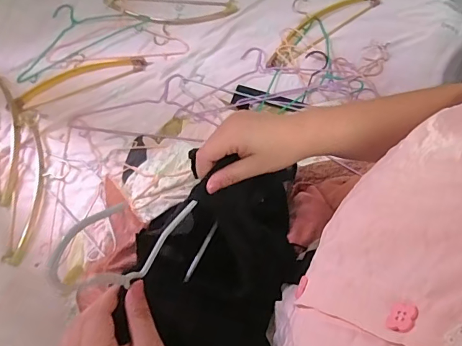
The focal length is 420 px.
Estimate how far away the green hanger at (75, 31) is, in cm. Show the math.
Opposite edges: (18, 72), (148, 31)
True span ≈ 38.3 cm
Span in the image = √((148 - 18)² + (72 - 31)²) = 136 px
Distance = focal length · true span / span in the image = 420 · 38.3 / 136 = 118.3 cm
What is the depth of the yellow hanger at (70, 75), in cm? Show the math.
Opposite edges: (13, 100), (144, 57)
True span ≈ 36.4 cm
Span in the image = √((144 - 13)² + (100 - 57)²) = 138 px
Distance = focal length · true span / span in the image = 420 · 36.4 / 138 = 110.8 cm
